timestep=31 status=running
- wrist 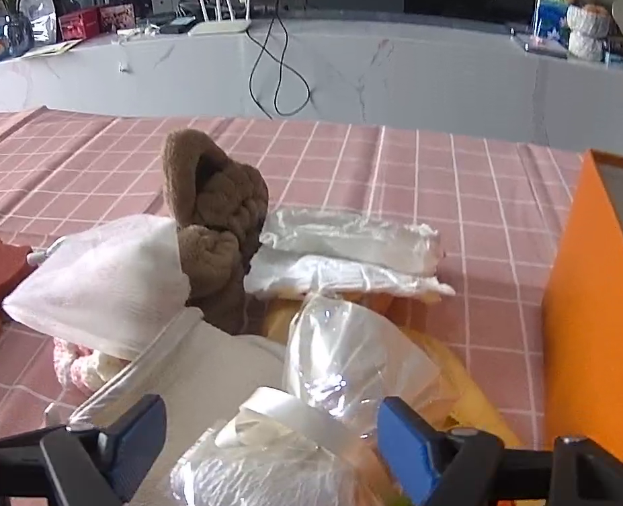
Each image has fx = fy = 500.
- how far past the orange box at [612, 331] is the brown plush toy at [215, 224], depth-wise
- Estimated 0.13m.
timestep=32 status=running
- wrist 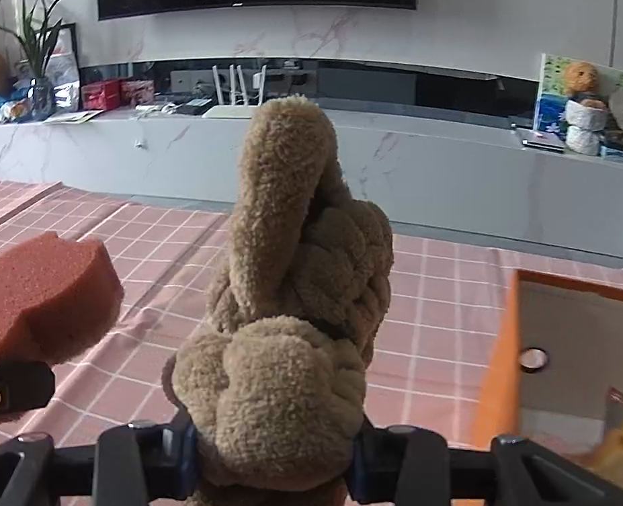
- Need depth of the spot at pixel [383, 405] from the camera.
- Estimated at 0.36m.
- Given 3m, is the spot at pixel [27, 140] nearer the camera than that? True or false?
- true
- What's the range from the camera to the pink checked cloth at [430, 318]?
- Approximately 0.46m.
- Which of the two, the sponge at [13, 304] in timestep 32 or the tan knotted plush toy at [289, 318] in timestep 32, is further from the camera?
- The sponge is further away.
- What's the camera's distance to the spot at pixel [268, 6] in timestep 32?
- 1.65m.
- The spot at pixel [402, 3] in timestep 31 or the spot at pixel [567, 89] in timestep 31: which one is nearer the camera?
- The spot at pixel [567, 89] in timestep 31 is the nearer one.
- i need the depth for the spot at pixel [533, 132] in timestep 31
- About 1.43m.
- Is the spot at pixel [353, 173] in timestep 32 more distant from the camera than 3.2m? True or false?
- false
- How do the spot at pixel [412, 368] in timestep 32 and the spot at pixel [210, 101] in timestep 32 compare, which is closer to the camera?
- The nearer one is the spot at pixel [412, 368] in timestep 32.
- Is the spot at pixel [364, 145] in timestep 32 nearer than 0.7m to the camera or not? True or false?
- false
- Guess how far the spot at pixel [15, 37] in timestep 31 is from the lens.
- 1.65m from the camera.
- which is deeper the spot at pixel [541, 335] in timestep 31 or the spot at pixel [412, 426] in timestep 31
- The spot at pixel [541, 335] in timestep 31, I'd say.
